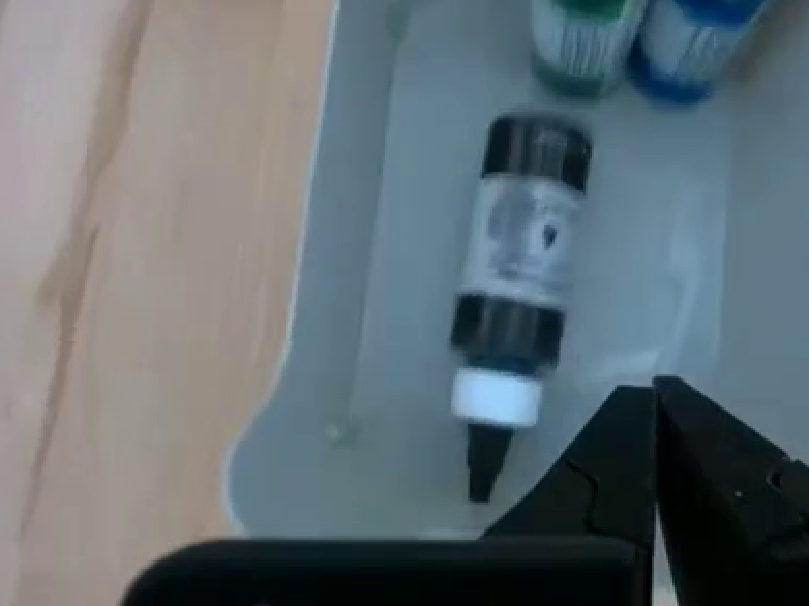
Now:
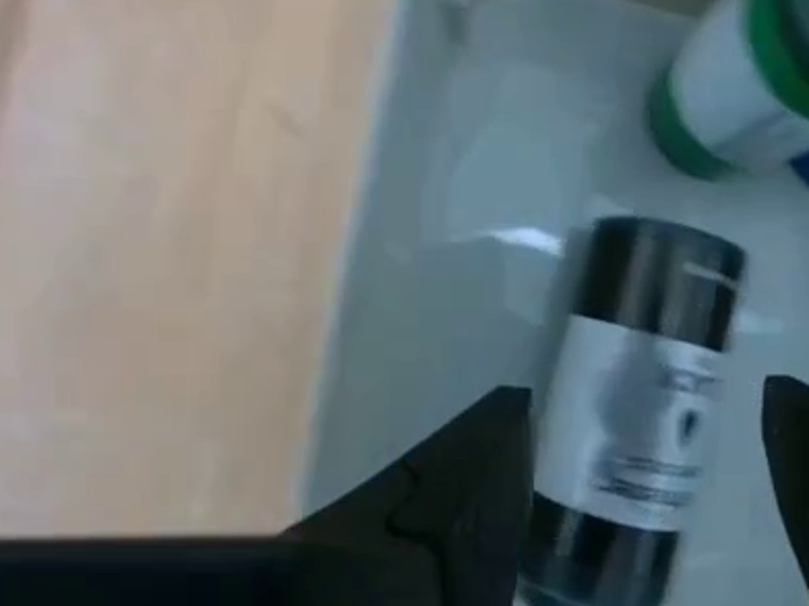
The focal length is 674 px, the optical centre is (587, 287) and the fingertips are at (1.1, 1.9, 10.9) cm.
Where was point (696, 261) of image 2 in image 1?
[548, 134]
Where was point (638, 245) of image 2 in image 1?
[515, 129]
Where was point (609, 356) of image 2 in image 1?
[496, 196]
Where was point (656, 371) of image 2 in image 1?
[524, 201]
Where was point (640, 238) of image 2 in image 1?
[516, 126]
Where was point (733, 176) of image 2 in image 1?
[594, 95]
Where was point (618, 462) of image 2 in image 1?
[502, 257]
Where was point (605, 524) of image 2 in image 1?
[500, 299]
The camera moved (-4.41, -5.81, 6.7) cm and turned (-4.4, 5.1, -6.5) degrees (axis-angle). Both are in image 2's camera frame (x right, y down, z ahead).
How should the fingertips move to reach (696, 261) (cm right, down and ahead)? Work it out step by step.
In image 1: (548, 134)
Lens distortion: small
With the camera's turn undone = (548, 134) rotated by (4.4, -5.1, 6.5) degrees = (507, 70)
Parallax in y = 70 - 261 = -191 px
Pixels from centre = 70 - 287 = -217 px
Depth = (focal length * move down - pixels from centre * move ahead) / parallax = (674 * (-5.81) - (-217) * 6.7) / (-191) = (-3915.94 - (-1453.9)) / (-191) = -2462.04 / (-191) = 12.9 cm
Right of the camera = (x - centre x) * depth / focal length = (696 - 587) * 12.9 / 674 = 2.1 cm
Down from the camera = (y - centre y) * depth / focal length = (261 - 287) * 12.9 / 674 = -0.5 cm
From the fingertips = (right, down, depth) - fingertips = (2.1, -0.5, 12.9) - (1.1, 1.9, 10.9) = (1.0, -2.4, 2.0) cm
Would closing now pinch that exact spot? no
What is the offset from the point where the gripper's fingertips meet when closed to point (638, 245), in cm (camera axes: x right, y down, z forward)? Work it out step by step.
In image 1: (515, 129)
Lens distortion: small
With the camera's turn undone = (515, 129) rotated by (4.4, -5.1, 6.5) degrees = (474, 60)
Parallax in y = 60 - 245 = -185 px
Pixels from centre = 60 - 287 = -227 px
Depth = (focal length * move down - pixels from centre * move ahead) / parallax = (674 * (-5.81) - (-227) * 6.7) / (-185) = (-3915.94 - (-1520.9)) / (-185) = -2395.04 / (-185) = 12.9 cm
Right of the camera = (x - centre x) * depth / focal length = (638 - 587) * 12.9 / 674 = 1.0 cm
Down from the camera = (y - centre y) * depth / focal length = (245 - 287) * 12.9 / 674 = -0.8 cm
From the fingertips = (right, down, depth) - fingertips = (1.0, -0.8, 12.9) - (1.1, 1.9, 10.9) = (-0.1, -2.7, 2.0) cm
Would closing now pinch that exact spot? no
